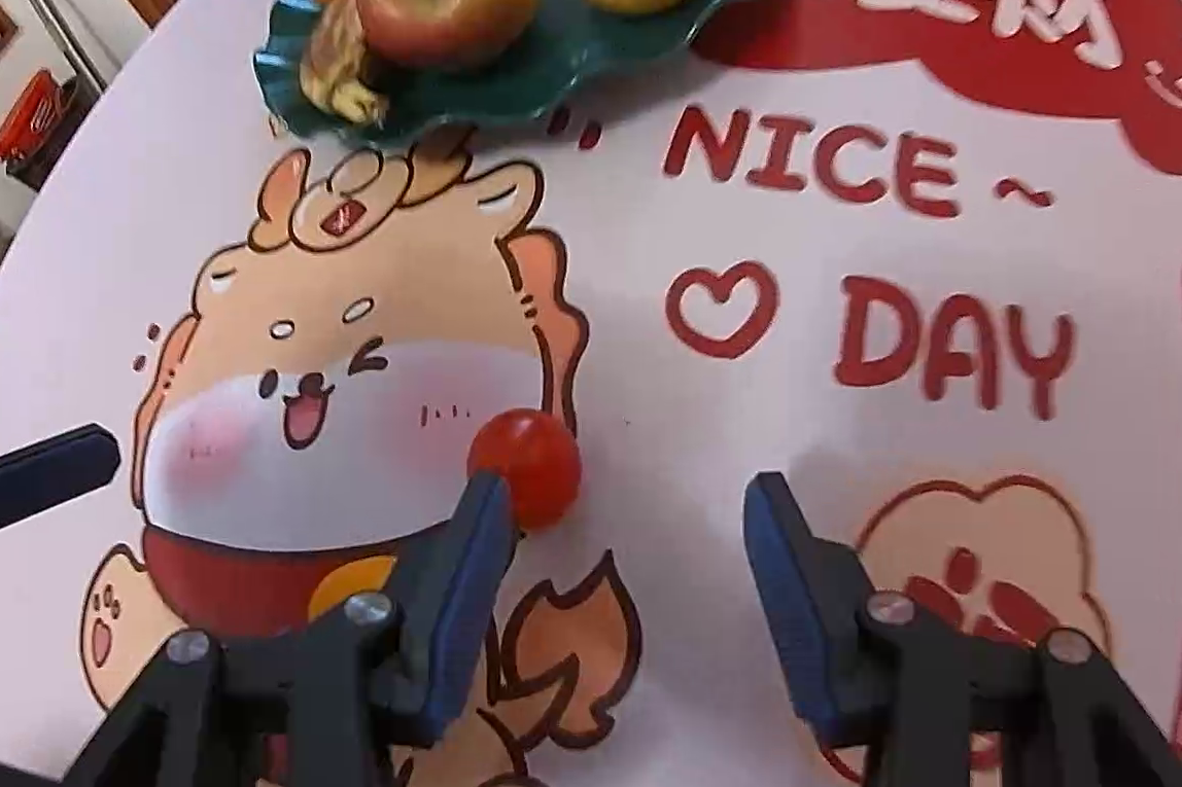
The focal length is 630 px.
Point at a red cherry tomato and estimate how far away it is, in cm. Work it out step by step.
Pixel: (526, 455)
Edge pixels: (489, 420), (570, 507)
Size in pixels = √((570 − 489)² + (507 − 420)²) = 119 px
Actual size ≈ 2.8 cm
Depth = focal length × actual size ÷ size in pixels = 630 × 2.8 ÷ 119 = 14.8 cm
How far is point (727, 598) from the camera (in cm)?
13.6
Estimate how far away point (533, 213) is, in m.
0.194
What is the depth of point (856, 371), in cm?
15.4
